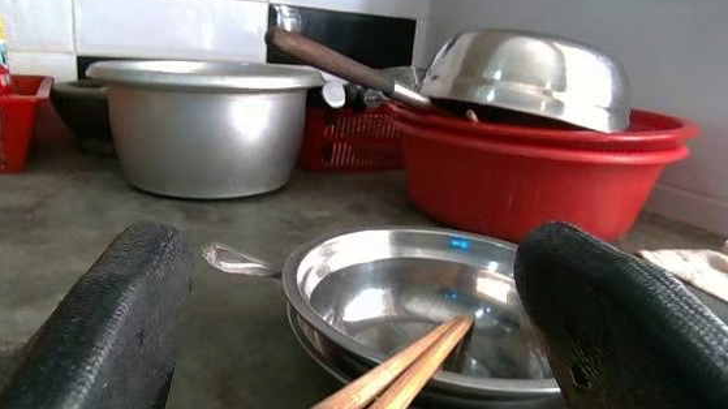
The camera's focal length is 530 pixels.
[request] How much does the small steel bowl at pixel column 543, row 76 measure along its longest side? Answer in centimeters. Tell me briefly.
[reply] It measures roughly 16.9 cm.
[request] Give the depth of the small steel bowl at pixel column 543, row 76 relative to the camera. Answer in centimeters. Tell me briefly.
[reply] The depth is 45.1 cm.
